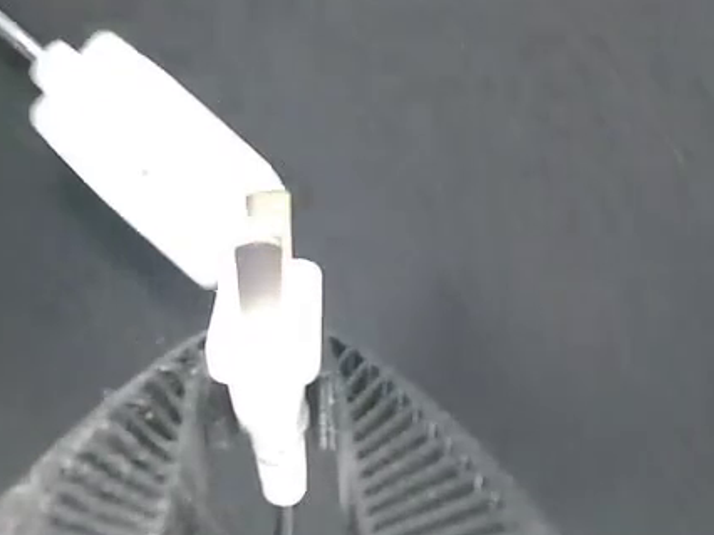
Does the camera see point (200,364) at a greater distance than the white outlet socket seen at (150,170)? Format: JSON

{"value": false}

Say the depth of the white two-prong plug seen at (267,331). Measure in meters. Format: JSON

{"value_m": 0.115}

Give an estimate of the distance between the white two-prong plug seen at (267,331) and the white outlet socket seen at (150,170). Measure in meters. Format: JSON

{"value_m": 0.067}

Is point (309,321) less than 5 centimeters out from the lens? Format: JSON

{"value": false}

